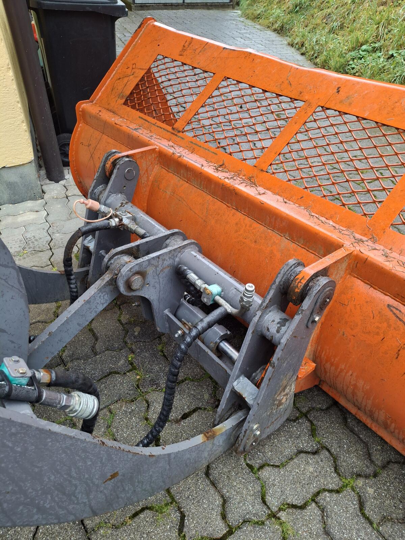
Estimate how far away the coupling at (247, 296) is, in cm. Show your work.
Opposite edges: (250, 283), (243, 309)
Real size: about 5.6 cm
Size in the image = sqrt((250 - 243)^2 + (309 - 283)^2) = 27 px
Focal length: about 390 px
Distance = focal length * real size / size in the image = 390 * 5.6 / 27 = 80.9 cm
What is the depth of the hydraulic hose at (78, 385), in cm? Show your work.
Opposite edges: (50, 369), (94, 427)
Real size: about 13.0 cm
Size in the image = sqrt((94 - 50)^2 + (427 - 369)^2) = 73 px
Distance = focal length * real size / size in the image = 390 * 13.0 / 73 = 69.5 cm
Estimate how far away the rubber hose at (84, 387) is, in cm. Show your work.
Opposite edges: (50, 370), (94, 427)
Real size: about 13.0 cm
Size in the image = sqrt((94 - 50)^2 + (427 - 370)^2) = 72 px
Distance = focal length * real size / size in the image = 390 * 13.0 / 72 = 70.4 cm
